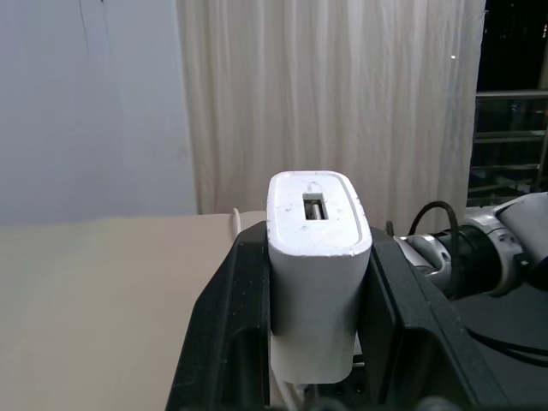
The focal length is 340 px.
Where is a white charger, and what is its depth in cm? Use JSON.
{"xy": [317, 222], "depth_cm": 7.7}
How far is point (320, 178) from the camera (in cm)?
9.1
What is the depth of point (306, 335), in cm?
8.0
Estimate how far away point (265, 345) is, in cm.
6.2
